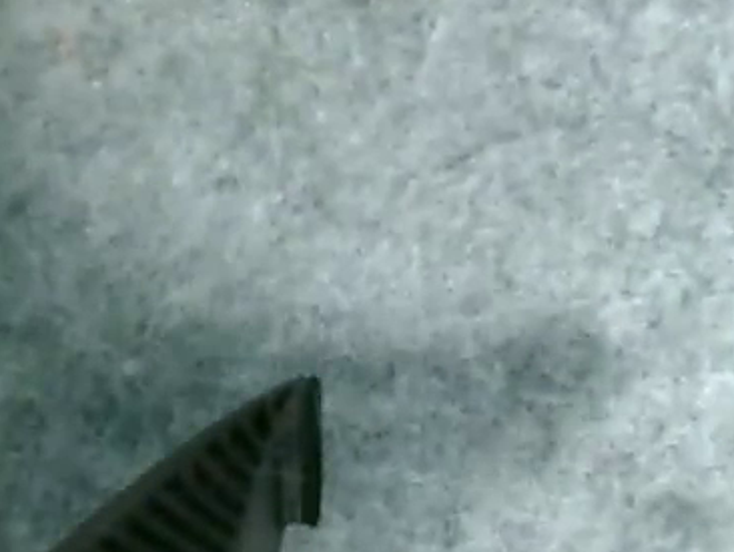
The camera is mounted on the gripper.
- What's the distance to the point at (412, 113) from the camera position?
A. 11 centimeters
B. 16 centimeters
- B. 16 centimeters
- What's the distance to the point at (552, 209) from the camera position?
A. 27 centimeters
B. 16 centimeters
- B. 16 centimeters
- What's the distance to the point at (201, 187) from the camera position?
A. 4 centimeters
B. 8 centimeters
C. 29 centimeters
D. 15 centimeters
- D. 15 centimeters
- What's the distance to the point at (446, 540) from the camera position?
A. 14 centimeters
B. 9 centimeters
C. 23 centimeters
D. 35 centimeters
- A. 14 centimeters
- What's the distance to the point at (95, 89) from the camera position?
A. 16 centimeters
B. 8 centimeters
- A. 16 centimeters
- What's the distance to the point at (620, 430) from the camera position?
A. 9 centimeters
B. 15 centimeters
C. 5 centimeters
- B. 15 centimeters
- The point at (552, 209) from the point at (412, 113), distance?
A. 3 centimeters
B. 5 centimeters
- A. 3 centimeters
